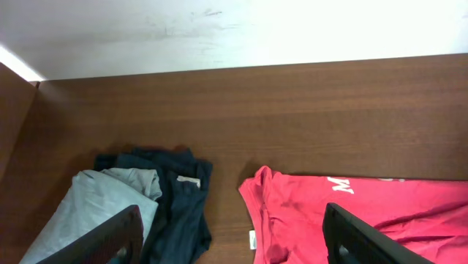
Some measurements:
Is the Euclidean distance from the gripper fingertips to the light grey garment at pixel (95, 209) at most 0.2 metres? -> No.
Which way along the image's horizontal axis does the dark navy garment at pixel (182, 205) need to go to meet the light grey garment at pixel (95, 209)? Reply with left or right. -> Left.
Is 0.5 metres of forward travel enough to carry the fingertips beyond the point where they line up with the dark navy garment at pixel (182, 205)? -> Yes.
